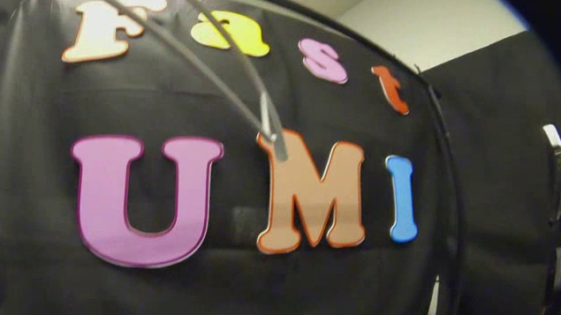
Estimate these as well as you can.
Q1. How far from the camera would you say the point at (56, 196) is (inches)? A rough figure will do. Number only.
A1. 15

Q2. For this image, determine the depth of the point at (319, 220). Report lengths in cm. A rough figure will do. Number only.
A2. 66

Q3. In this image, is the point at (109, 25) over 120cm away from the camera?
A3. No

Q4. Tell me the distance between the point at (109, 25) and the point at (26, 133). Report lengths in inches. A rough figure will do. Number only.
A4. 16

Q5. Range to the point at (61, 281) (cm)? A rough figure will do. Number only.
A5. 33

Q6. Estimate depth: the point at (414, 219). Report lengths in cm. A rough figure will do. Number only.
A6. 89

